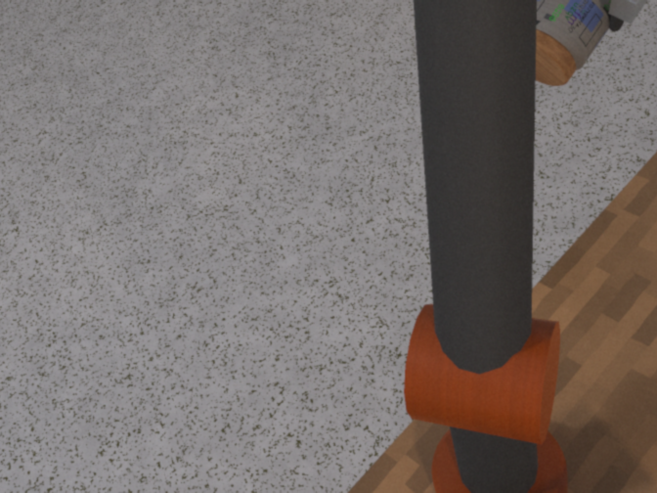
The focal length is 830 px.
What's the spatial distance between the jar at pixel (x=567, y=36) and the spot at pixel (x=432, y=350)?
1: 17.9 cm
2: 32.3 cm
2: 32.3 cm
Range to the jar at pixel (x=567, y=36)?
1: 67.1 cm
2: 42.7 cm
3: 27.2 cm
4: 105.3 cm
1: 67.1 cm
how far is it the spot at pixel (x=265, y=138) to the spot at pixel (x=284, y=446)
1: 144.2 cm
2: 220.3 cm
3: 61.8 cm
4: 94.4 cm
4: 94.4 cm
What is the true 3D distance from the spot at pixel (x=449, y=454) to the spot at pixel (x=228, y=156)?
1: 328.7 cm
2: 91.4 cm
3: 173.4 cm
3: 173.4 cm
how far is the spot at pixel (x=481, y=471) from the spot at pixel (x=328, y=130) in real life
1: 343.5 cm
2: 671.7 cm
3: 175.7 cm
3: 175.7 cm
